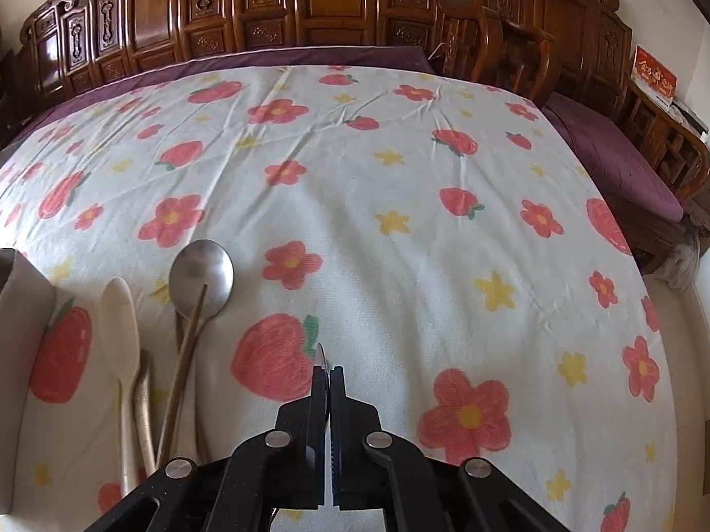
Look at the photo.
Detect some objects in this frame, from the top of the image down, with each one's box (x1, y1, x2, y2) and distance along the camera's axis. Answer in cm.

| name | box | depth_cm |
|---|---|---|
| metal spoon | [157, 239, 234, 469] | 17.6 |
| beige plastic spoon | [100, 277, 140, 496] | 15.4 |
| wooden chopstick | [156, 284, 208, 469] | 16.3 |

